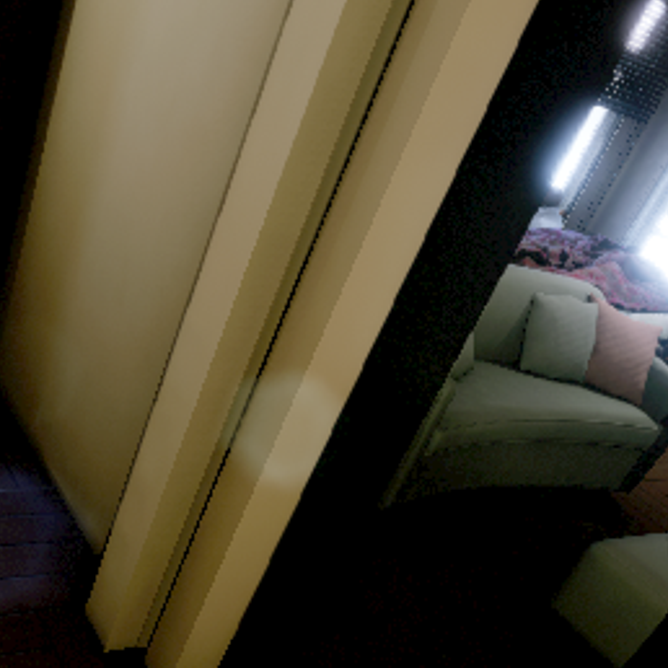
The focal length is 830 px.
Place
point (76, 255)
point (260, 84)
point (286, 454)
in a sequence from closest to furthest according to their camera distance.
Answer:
point (286, 454) < point (260, 84) < point (76, 255)

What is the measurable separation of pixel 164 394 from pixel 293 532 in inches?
20.3

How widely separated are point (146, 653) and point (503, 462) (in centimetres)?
218

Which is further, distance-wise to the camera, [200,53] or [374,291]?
[200,53]

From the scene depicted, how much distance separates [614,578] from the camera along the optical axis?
306 centimetres

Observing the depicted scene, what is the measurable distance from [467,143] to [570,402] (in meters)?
2.67

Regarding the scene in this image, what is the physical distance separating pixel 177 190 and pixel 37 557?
1148mm

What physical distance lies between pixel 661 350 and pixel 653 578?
306cm

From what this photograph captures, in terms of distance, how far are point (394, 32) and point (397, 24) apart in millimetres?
13

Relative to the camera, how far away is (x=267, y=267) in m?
1.80

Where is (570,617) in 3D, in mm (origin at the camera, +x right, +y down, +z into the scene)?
(847, 1061, 3151)

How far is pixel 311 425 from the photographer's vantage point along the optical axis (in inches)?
72.9

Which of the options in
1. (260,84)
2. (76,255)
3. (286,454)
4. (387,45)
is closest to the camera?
(387,45)

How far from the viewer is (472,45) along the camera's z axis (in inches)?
62.9

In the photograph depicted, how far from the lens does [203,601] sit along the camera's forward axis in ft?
6.41

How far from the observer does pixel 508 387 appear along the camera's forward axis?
13.1 feet

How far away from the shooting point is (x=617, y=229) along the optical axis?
8.68 meters

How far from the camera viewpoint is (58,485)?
2.68 metres

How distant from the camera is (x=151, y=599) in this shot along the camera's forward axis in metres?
2.11

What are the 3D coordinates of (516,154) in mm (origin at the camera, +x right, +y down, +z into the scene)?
(350, -351, 1920)

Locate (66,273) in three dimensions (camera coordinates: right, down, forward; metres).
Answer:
(-0.90, -0.20, 2.71)

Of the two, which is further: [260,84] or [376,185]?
[260,84]
